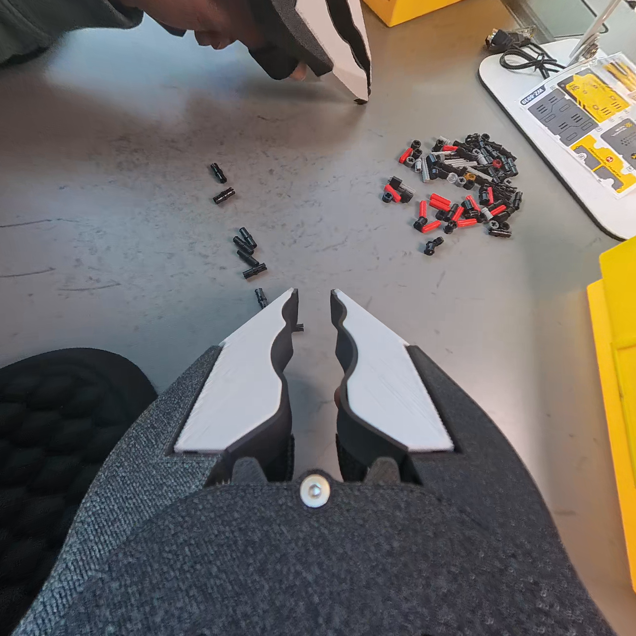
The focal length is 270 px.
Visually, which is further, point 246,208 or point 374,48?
point 374,48

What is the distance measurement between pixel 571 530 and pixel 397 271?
0.183m

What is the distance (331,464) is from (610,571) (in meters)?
0.166

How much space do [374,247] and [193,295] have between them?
130mm

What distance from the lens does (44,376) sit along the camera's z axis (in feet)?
0.435

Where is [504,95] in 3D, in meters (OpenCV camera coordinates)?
(0.178, -0.212, 0.254)

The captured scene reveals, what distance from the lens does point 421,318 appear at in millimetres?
183

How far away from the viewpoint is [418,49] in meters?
0.268

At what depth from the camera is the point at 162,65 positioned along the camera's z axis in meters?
0.228

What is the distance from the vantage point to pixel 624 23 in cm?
32.2

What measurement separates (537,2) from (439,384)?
50.9 centimetres

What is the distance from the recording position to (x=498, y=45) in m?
0.270

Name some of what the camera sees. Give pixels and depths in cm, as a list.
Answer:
- loose black peg [260, 296]: 17.1 cm
- white sticker sheet [585, 131]: 24.1 cm

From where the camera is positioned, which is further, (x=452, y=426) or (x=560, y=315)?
(x=560, y=315)

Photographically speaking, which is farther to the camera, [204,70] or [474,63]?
[474,63]

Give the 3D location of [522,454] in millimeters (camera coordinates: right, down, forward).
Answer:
(125, 84, 163)

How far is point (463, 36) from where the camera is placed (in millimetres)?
282

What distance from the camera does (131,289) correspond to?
0.555ft
